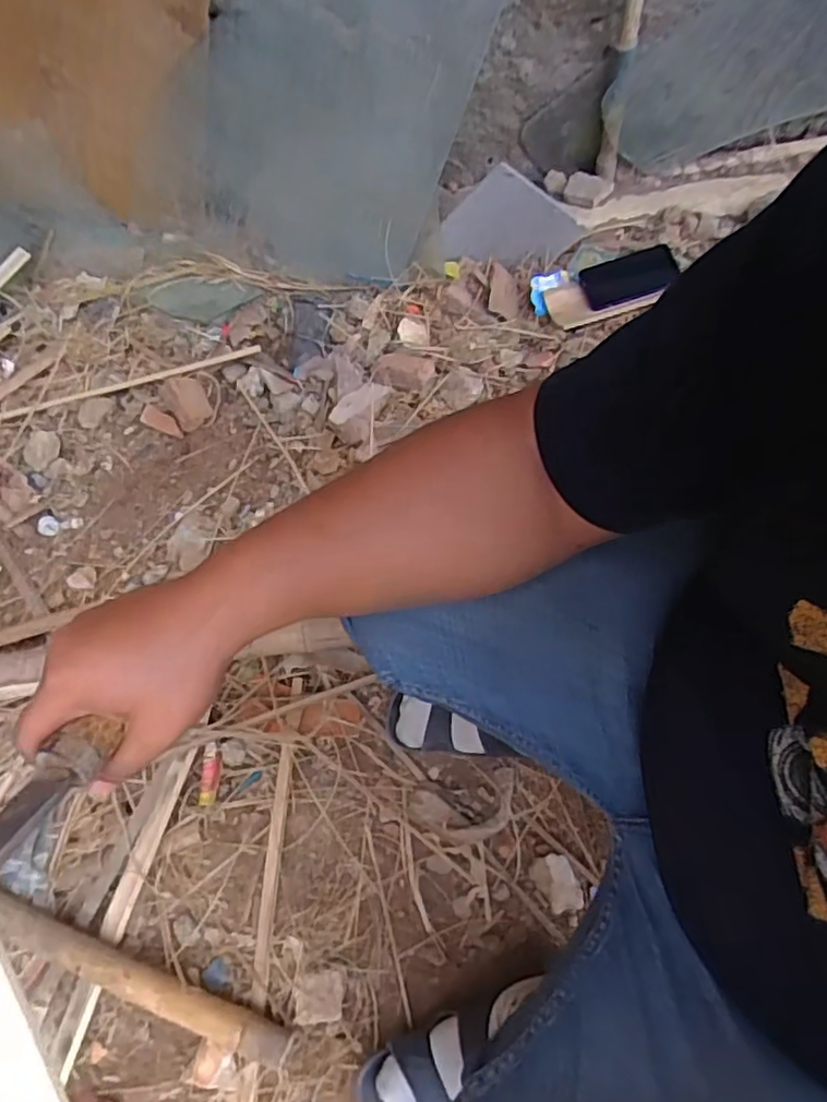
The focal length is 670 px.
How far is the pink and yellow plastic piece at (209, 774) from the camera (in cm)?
80.4
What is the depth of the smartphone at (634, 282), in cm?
103.1
